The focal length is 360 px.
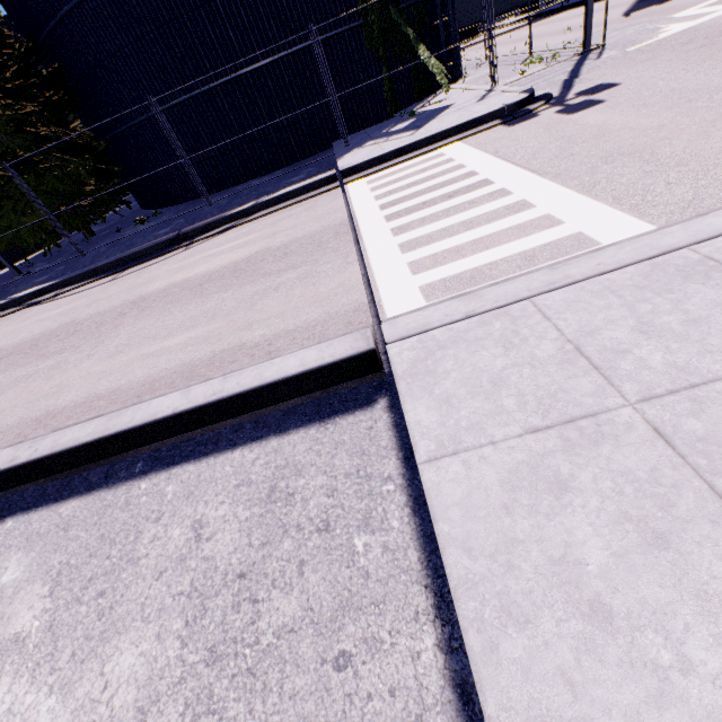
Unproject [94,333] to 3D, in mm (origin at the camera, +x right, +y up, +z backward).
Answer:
(-4954, 513, -6703)

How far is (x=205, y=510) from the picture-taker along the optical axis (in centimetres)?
304

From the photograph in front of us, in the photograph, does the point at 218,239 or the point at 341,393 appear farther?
the point at 218,239

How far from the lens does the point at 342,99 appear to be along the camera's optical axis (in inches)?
502

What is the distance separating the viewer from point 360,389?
354 centimetres

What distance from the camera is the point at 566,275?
9.98 ft

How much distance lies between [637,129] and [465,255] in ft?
13.4

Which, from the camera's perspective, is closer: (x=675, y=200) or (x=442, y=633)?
(x=442, y=633)

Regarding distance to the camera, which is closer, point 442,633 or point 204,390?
point 442,633

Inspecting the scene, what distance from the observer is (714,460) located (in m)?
1.70

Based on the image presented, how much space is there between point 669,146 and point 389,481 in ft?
19.5

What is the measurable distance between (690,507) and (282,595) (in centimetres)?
226

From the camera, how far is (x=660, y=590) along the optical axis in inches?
55.9

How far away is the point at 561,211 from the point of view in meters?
4.51

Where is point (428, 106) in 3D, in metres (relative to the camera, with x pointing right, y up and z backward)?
(2.32, 8.80, -12.49)

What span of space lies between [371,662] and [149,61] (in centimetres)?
1640

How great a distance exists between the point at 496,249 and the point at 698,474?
3220 mm

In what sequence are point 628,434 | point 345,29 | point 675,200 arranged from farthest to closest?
point 345,29 > point 675,200 > point 628,434

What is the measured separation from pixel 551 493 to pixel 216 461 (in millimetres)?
2854

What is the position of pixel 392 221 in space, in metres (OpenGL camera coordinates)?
(0.53, 2.36, -6.11)

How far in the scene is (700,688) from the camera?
1.21m

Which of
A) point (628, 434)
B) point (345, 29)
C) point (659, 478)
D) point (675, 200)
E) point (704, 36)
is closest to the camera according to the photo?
point (659, 478)

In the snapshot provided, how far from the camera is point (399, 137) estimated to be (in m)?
10.0
